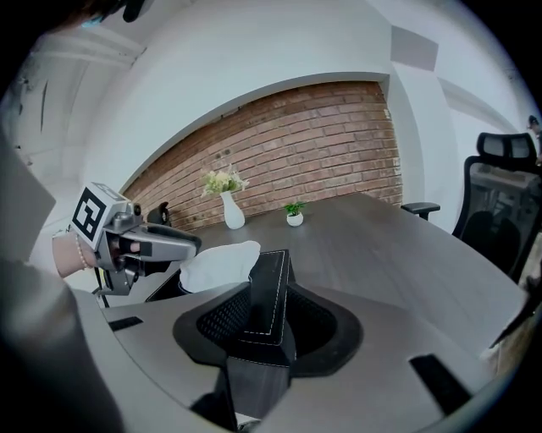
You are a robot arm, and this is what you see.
From where this photo was taken, how far away is the spot at pixel (304,164)? Answer in a sentence.
Answer:
Relative to the camera, the spot at pixel (304,164) sits at a depth of 682 mm.
Which is the more faraway one, the spot at pixel (163,249) or the spot at pixel (361,160)? Answer in a sentence.
Answer:
Between the spot at pixel (163,249) and the spot at pixel (361,160), the one lying at greater depth is the spot at pixel (361,160).
Tell me the distance from the viewpoint to the spot at pixel (229,267). Answer in a sentence.
Answer:
The distance from the camera to the spot at pixel (229,267) comes out to 158 mm.
Between the spot at pixel (338,273) and the spot at pixel (176,280), which is nearer the lens? Answer in a sentence.
Answer:
Between the spot at pixel (176,280) and the spot at pixel (338,273), the one that comes first in depth is the spot at pixel (176,280).
Let me know the depth of the spot at pixel (212,117). Answer in a sentence.
Answer:
The estimated depth of the spot at pixel (212,117) from the camera is 594 mm.
Not the pixel distance, the real one: how far is the spot at pixel (304,164) from the spot at pixel (163,249)? Answer in a sentence.
Answer:
From the spot at pixel (304,164) to the spot at pixel (163,249) it is 734 mm.
